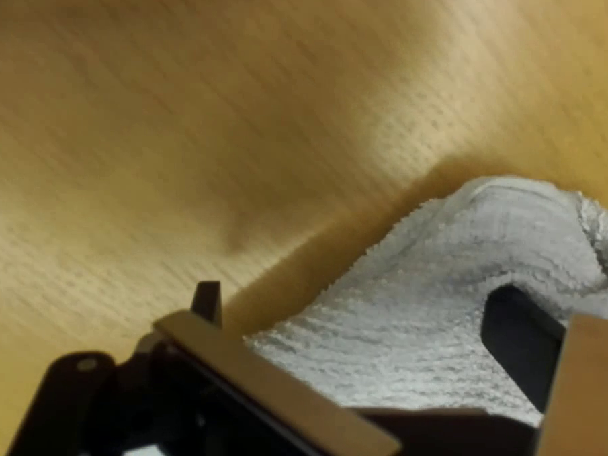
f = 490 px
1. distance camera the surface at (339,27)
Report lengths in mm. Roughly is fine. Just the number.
162
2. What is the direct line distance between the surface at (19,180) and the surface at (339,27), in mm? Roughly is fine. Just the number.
127
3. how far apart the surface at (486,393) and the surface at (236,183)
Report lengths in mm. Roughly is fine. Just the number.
114
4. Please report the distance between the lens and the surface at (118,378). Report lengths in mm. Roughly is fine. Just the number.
102
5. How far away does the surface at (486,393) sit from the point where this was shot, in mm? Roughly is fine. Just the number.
176
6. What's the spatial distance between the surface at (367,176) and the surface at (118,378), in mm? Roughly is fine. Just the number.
111
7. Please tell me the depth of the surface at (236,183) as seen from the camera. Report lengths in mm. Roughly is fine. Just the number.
178
